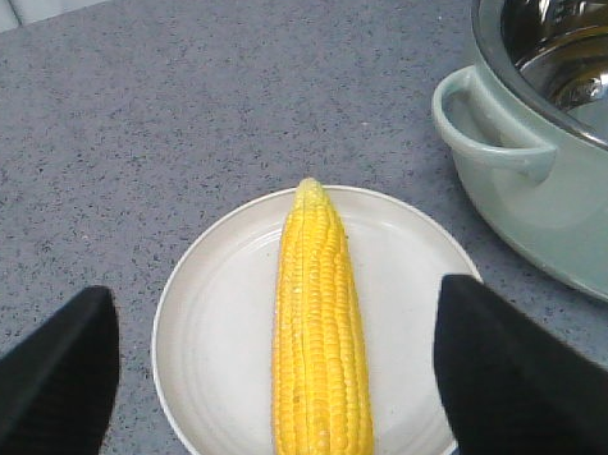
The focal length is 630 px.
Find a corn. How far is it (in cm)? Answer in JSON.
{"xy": [321, 414], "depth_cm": 31.0}
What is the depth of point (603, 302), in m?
0.382
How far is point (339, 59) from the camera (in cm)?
56.5
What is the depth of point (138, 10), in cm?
66.2
